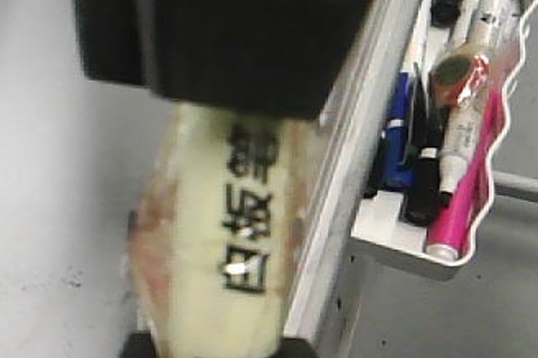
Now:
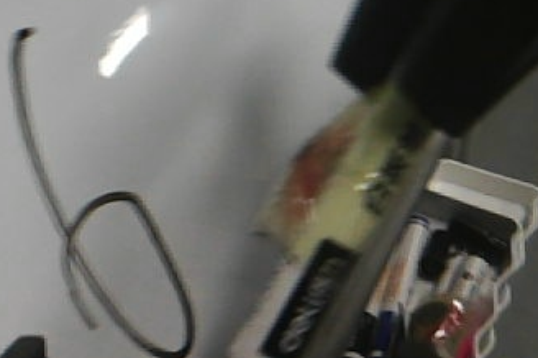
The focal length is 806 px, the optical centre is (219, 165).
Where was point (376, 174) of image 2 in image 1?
moved
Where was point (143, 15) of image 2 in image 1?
out of view
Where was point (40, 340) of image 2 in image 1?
on the gripper
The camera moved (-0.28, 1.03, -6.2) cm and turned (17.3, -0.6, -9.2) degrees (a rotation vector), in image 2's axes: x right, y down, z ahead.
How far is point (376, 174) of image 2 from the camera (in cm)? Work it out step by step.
Match in image 1: it moved, so can't triangulate
Estimated depth ≈ 19.6 cm
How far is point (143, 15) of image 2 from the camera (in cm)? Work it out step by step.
Match in image 1: out of view, so can't triangulate
Estimated depth ≈ 25.4 cm
